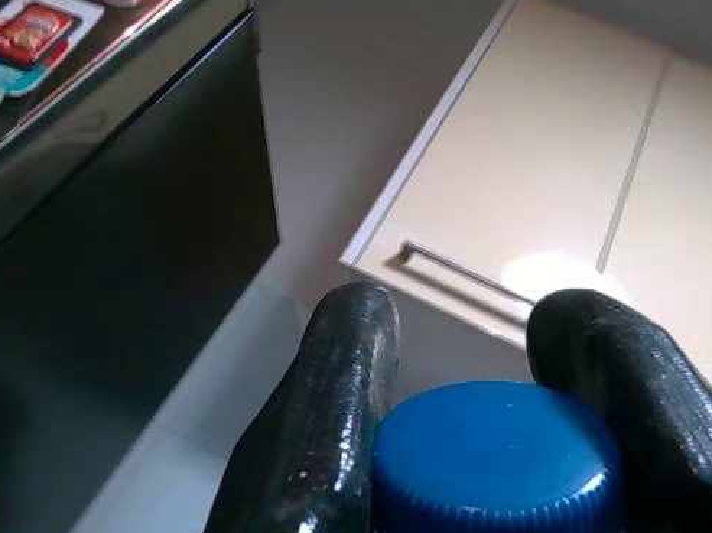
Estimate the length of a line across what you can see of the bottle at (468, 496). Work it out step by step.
Real size ≈ 2.6 cm
Endpoints: (374, 496), (620, 496)
Size in pixels = 620 − 374 = 246 px
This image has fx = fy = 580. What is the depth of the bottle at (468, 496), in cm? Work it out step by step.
Depth = focal length × real size ÷ size in pixels = 580 × 2.6 ÷ 246 = 6.1 cm
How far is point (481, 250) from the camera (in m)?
0.745
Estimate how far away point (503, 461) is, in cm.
6.4
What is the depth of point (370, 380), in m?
0.071
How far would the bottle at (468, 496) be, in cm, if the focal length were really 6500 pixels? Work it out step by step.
Depth = focal length × real size ÷ size in pixels = 6500 × 2.6 ÷ 246 = 68.7 cm
